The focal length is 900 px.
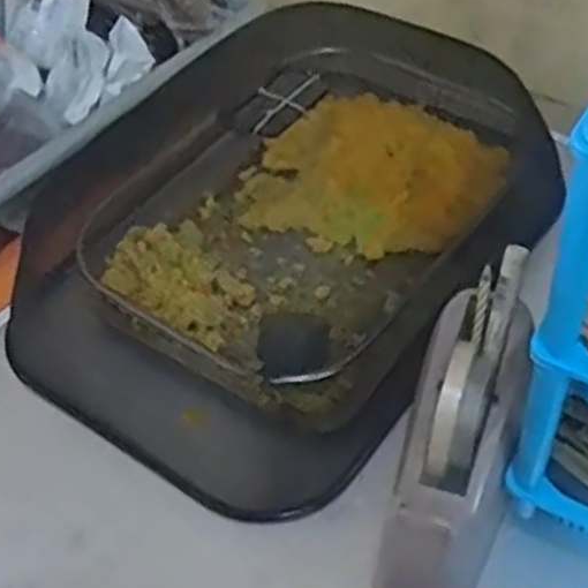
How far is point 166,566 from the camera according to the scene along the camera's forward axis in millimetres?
695

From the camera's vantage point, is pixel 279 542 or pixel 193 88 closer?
pixel 279 542

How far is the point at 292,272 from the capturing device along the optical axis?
2.556ft

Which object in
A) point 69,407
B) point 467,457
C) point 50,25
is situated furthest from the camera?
point 50,25

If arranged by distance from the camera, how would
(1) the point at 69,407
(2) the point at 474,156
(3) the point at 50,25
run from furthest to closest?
(3) the point at 50,25, (2) the point at 474,156, (1) the point at 69,407

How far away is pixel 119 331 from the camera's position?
717mm

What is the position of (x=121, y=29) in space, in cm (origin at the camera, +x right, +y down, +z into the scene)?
(-16.8, -25.8, 89.3)

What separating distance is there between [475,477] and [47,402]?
33.2 centimetres

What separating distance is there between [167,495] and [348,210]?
0.292 meters

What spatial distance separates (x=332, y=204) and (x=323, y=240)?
33 mm

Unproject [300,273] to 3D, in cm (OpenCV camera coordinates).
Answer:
(0.6, -1.7, 77.8)

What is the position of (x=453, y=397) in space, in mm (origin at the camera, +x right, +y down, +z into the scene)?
(100, 64, 558)

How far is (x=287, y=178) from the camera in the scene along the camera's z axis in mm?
839

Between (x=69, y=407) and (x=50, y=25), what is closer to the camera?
(x=69, y=407)

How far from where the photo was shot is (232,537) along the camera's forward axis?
27.97 inches

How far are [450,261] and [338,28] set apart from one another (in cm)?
26.2

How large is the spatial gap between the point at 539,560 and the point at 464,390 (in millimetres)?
129

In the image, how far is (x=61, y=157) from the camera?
0.799 meters

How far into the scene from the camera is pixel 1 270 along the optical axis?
835 millimetres

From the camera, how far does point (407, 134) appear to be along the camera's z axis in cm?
78.6

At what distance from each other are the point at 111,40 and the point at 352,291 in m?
0.357

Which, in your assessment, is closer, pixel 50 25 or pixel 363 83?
pixel 363 83

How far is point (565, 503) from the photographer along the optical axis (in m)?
0.596
